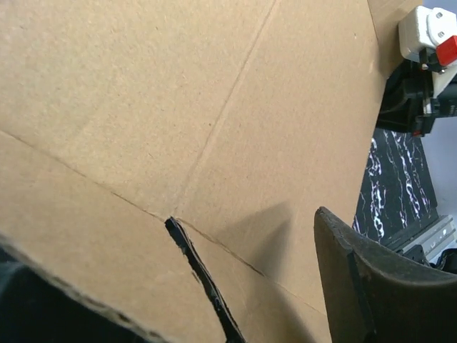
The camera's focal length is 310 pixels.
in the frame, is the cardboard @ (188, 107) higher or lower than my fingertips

higher

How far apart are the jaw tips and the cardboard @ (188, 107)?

around 6.0 cm

